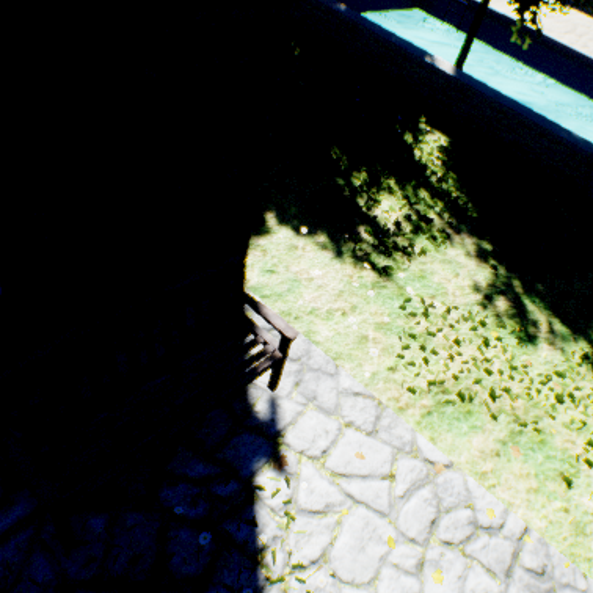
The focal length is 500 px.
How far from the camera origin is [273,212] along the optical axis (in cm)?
593

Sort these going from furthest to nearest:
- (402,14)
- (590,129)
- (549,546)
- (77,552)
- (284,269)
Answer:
(402,14), (590,129), (284,269), (549,546), (77,552)

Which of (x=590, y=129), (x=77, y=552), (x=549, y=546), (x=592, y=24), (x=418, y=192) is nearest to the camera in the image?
(x=77, y=552)

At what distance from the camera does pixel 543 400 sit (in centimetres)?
467

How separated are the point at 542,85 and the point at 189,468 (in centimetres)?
1795

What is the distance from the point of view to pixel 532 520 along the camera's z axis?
12.4 ft

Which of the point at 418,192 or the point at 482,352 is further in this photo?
the point at 418,192

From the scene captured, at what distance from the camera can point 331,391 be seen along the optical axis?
4287 mm

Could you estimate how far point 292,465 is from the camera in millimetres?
3748

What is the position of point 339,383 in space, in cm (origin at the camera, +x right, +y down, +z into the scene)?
(40, 77, 436)

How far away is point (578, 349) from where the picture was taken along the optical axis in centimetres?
531

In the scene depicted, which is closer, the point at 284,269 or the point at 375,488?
the point at 375,488

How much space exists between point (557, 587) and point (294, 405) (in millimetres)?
2362

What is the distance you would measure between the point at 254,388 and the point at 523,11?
28.4 ft

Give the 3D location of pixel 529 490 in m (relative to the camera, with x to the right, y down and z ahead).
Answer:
(1.94, 1.61, 3.95)

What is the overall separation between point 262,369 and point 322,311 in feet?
4.58

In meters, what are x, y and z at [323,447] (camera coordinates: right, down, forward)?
(0.23, 1.19, 3.89)

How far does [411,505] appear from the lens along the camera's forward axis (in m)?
3.68

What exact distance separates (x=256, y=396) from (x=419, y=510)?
5.06 feet

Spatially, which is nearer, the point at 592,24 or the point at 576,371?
the point at 576,371

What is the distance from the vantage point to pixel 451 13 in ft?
58.0

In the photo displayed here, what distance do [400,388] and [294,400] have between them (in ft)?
3.30

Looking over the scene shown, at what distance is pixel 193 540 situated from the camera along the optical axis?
3.27 m
